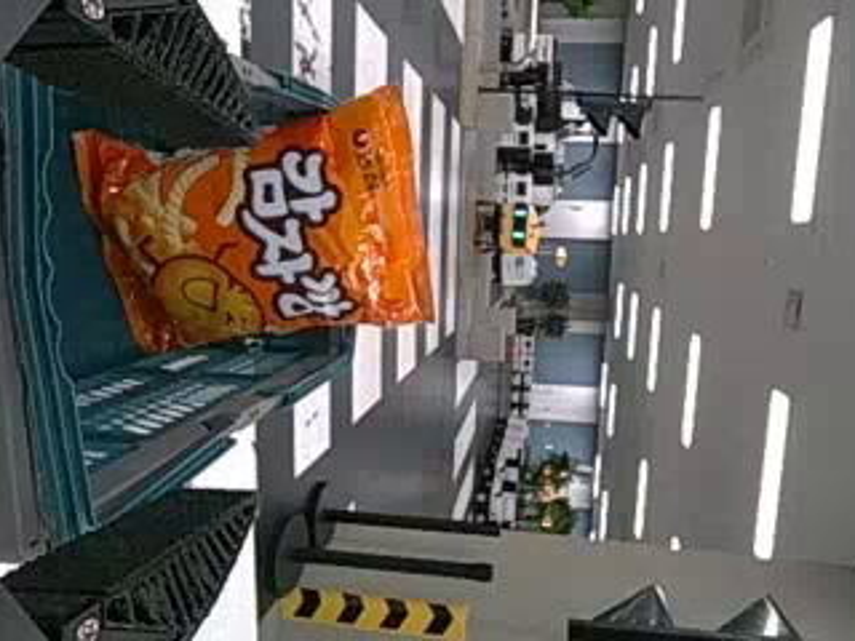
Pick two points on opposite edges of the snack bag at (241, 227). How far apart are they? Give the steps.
Real size ≈ 21.6 cm
Opposite edges: (105, 247), (417, 202)
Size in the image = sqrt((417 - 105)^2 + (247 - 202)^2) = 315 px
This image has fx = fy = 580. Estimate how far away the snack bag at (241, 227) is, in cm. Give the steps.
Depth = focal length * real size / size in the image = 580 * 21.6 / 315 = 39.8 cm
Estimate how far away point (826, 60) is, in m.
3.538
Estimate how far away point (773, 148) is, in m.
4.348
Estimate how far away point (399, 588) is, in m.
2.522
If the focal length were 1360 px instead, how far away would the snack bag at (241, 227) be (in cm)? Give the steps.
Depth = focal length * real size / size in the image = 1360 * 21.6 / 315 = 93.3 cm
